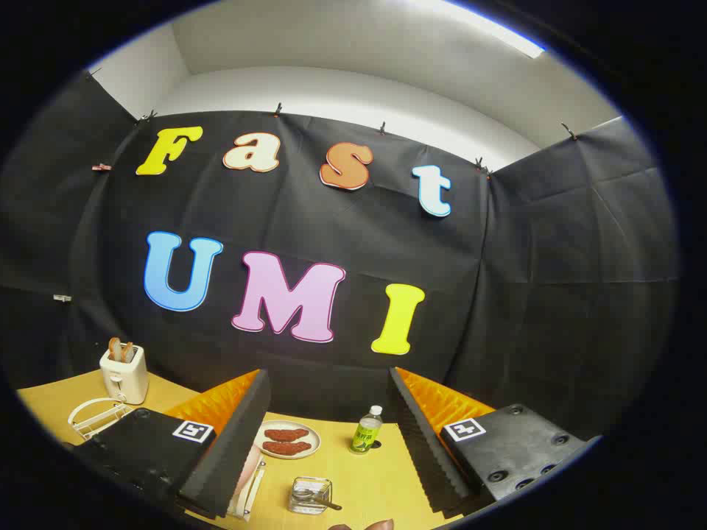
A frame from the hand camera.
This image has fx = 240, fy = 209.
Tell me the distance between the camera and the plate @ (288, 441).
~18.4 inches.

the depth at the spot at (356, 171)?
~34.8 inches.

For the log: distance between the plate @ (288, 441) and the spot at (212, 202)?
~36.8 inches.

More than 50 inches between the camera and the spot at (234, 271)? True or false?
False.

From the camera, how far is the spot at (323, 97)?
~37.5 inches.

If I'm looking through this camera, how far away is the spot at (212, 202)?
~29.6 inches.

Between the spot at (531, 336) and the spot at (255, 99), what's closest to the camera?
The spot at (531, 336).

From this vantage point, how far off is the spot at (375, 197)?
~34.8 inches.

